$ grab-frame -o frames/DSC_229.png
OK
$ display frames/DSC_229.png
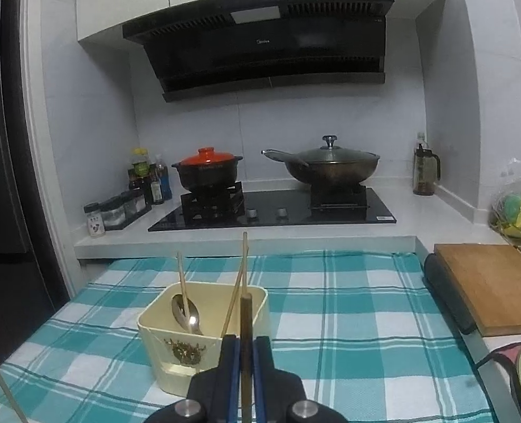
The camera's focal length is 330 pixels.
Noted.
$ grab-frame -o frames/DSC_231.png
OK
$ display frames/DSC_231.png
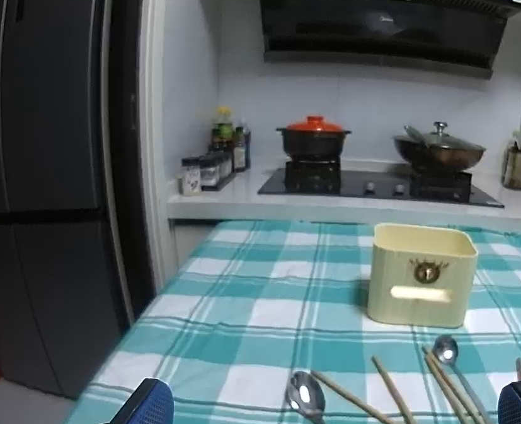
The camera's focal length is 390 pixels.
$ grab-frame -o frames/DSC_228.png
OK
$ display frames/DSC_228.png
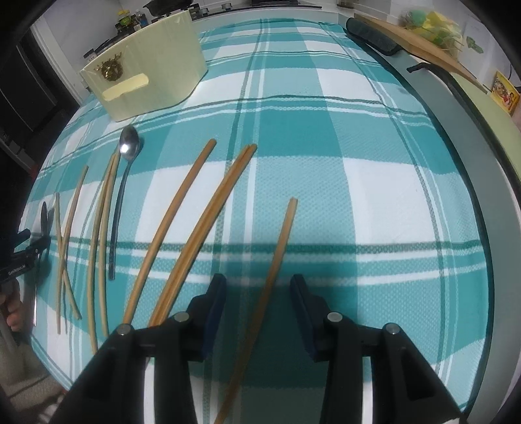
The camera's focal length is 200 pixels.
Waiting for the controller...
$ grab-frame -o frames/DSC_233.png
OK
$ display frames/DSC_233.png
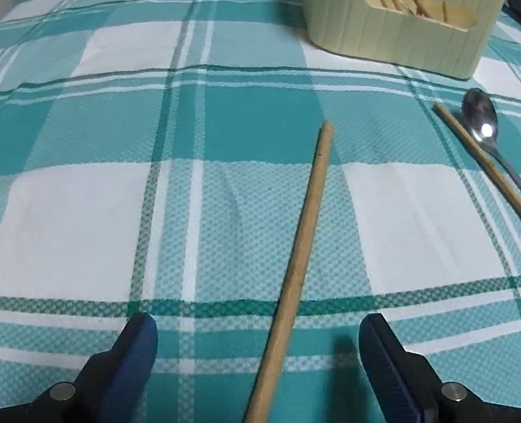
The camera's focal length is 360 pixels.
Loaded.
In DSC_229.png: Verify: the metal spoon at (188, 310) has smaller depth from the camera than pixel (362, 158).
Yep.
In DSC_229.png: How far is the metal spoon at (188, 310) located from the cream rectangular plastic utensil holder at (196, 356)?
Straight line: 12 cm.
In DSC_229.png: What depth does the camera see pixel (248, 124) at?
Looks like 132 cm.
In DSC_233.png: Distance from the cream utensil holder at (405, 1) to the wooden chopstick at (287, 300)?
That's roughly 23 cm.
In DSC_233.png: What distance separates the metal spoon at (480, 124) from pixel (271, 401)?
Looks like 21 cm.
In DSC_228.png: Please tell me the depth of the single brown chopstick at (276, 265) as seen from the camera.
Roughly 13 cm from the viewpoint.
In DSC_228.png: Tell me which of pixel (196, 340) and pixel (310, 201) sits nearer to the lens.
Should be pixel (196, 340).
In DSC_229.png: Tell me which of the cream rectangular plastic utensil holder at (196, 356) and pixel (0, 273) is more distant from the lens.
Pixel (0, 273), I'd say.
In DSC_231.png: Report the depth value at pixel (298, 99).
151 cm or so.
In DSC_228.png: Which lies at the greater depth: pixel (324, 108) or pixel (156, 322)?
Pixel (324, 108) is the more distant one.
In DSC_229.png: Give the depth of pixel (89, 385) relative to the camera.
The camera is 41 cm from pixel (89, 385).
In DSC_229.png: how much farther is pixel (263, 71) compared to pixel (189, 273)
Estimated 37 cm.
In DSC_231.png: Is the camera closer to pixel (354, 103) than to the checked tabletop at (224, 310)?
Nope.
